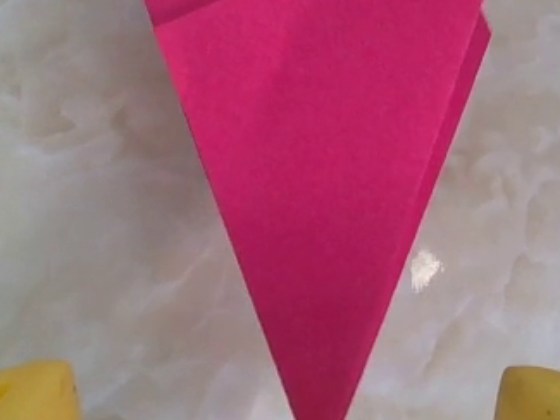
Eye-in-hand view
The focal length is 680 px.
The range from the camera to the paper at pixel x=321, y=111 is 5.0 inches.
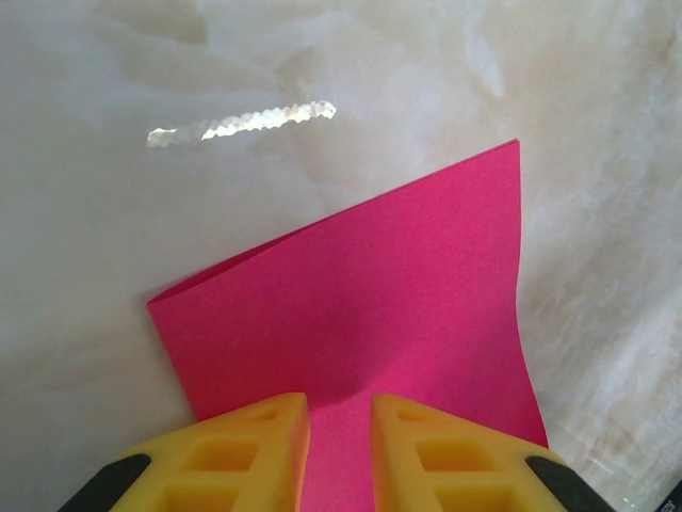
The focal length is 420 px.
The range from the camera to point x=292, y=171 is 2.9 inches.
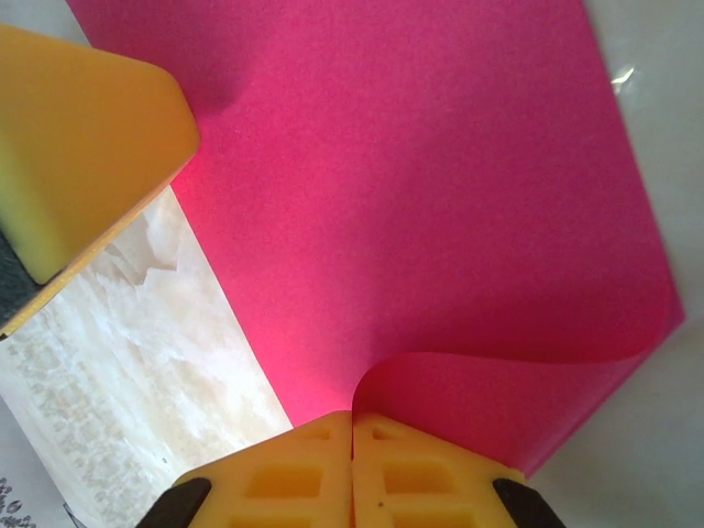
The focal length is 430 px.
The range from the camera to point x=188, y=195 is 4.2 inches.
